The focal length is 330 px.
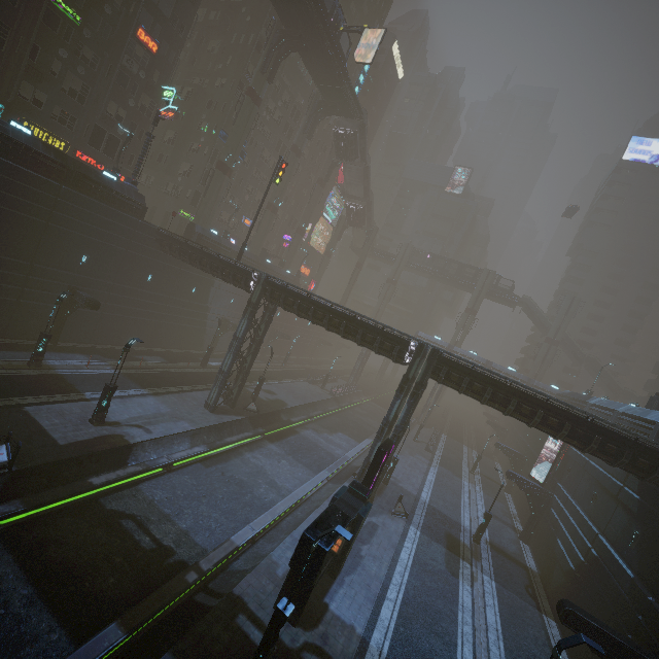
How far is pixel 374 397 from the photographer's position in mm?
63906

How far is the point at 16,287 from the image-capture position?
23469 millimetres

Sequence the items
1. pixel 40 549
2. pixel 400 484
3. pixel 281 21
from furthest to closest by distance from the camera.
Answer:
pixel 281 21 > pixel 400 484 > pixel 40 549

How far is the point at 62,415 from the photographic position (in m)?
18.7

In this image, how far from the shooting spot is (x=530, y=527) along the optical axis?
28188 millimetres

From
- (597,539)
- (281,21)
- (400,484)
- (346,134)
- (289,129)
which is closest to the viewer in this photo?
(597,539)

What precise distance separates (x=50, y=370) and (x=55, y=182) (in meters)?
13.0

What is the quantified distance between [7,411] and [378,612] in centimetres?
2090

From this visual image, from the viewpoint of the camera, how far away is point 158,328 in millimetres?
35250

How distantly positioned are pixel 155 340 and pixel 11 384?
53.7ft

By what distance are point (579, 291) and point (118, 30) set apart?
8329 centimetres

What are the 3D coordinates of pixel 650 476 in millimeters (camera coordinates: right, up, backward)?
(15590, -7132, -16016)

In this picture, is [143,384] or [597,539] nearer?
[597,539]

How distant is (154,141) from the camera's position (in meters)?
46.9

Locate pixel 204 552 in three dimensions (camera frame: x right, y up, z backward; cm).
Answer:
(-584, -1040, -1538)

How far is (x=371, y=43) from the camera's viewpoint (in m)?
61.8

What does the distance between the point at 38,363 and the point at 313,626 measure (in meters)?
23.1

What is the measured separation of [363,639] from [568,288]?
76942mm

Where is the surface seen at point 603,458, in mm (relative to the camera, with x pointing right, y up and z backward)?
(14197, -6686, -17047)

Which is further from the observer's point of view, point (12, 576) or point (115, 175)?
point (115, 175)

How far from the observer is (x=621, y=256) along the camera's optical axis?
6625cm

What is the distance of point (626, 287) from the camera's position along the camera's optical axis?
2574 inches

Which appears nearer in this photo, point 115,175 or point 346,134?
point 115,175
